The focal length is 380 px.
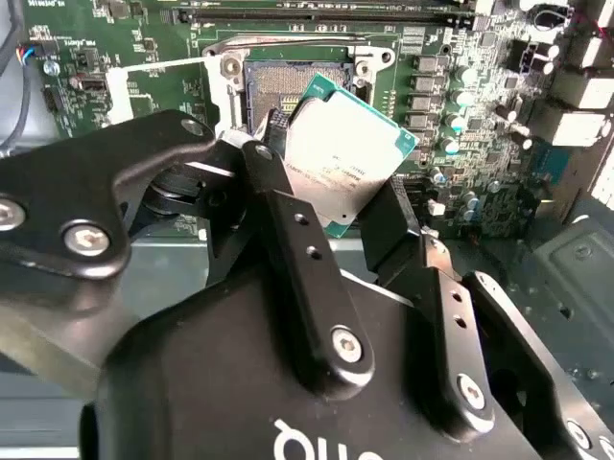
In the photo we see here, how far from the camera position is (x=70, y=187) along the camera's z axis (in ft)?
0.223

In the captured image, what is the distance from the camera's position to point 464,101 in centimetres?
21.2

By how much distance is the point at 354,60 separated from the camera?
0.203 metres

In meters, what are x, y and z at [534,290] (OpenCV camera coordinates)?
(0.132, 0.036, 0.217)

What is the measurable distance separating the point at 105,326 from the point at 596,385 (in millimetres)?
200

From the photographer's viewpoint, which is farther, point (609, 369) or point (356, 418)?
point (609, 369)

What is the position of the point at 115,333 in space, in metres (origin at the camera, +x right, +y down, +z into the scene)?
(-0.032, 0.018, 0.063)

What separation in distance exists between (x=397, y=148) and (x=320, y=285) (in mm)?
87

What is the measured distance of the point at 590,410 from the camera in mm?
92

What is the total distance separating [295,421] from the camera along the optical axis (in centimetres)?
5.8

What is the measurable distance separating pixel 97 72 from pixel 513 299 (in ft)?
0.884

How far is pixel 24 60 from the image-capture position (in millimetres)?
183

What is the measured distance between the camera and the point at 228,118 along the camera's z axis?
0.700 feet

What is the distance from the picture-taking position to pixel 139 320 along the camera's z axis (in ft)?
0.222

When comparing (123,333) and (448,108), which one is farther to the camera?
(448,108)

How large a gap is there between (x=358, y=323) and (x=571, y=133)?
197 millimetres

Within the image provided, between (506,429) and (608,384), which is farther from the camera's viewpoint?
(608,384)
